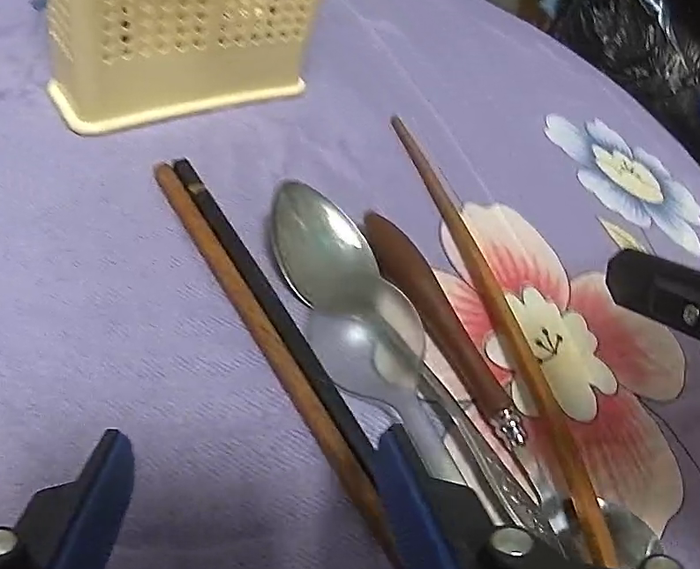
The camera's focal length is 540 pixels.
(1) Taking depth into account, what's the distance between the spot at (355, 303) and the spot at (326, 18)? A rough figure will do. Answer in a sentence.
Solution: In the real scene, the spot at (355, 303) and the spot at (326, 18) are separated by 12 inches, point to point.
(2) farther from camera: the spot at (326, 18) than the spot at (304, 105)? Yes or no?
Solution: yes
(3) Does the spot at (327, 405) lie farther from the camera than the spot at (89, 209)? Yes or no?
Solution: no
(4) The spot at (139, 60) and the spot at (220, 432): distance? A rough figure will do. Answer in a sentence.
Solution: The vector from the spot at (139, 60) to the spot at (220, 432) has a length of 7 inches.
